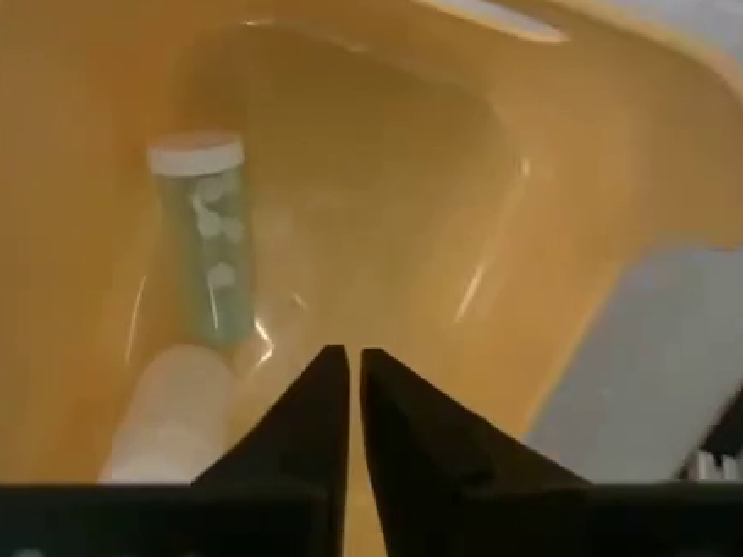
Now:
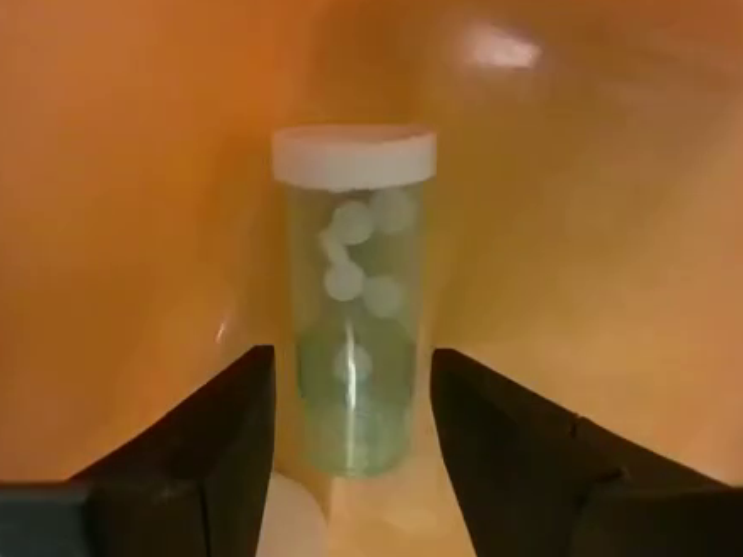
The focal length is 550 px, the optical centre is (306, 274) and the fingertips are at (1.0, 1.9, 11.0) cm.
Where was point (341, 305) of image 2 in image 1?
[209, 240]
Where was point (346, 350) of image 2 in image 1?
[218, 267]
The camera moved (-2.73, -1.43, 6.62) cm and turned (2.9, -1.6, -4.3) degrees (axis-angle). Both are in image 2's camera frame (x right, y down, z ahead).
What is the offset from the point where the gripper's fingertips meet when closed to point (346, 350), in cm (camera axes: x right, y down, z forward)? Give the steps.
In image 1: (218, 267)
Lens distortion: small
With the camera's turn undone = (218, 267) rotated by (-2.9, 1.6, 4.3) degrees = (233, 289)
Disparity in x = 233 - 346 = -113 px
Pixels from centre = 233 - 306 = -73 px
Depth = (focal length × move right - pixels from centre × move ahead) / disparity = (550 × (-2.73) - (-73) × 6.62) / (-113) = (-1501.5 - (-483.26)) / (-113) = -1018.24 / (-113) = 9.0 cm
Right of the camera = (x - centre x) × depth / focal length = (346 - 306) × 9.0 / 550 = 0.7 cm
Down from the camera = (y - centre y) × depth / focal length = (350 - 274) × 9.0 / 550 = 1.2 cm
From the fingertips = (right, down, depth) - fingertips = (0.7, 1.2, 9.0) - (1.0, 1.9, 11.0) = (-0.3, -0.7, -2.0) cm
Would the fingertips close on that exact spot? maybe
